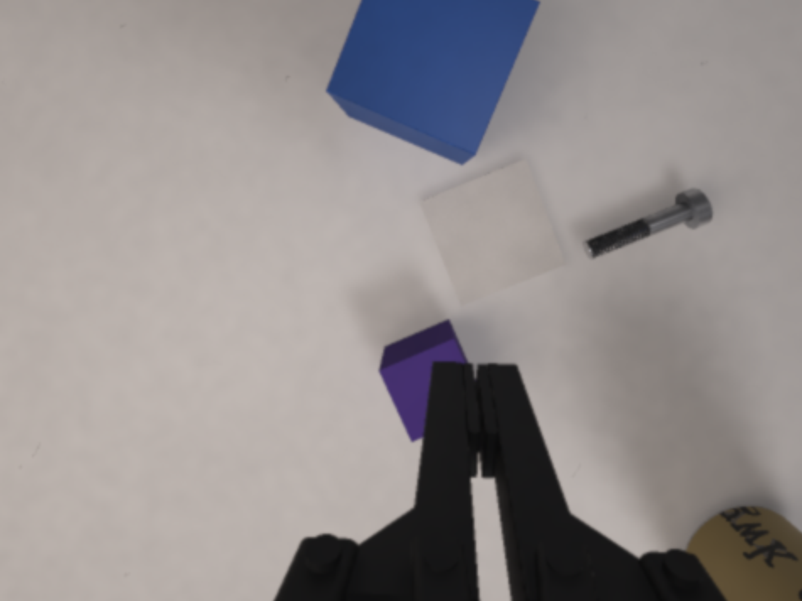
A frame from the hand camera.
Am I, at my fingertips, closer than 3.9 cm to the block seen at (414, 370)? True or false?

False

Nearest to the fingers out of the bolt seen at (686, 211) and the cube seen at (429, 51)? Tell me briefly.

the cube

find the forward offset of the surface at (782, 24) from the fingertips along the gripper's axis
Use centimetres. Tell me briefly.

I'd say 11.4 cm.

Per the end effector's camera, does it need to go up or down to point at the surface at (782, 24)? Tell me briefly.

In the picture, up.

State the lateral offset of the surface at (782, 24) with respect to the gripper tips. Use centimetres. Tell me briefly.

12.5 cm right, approximately.

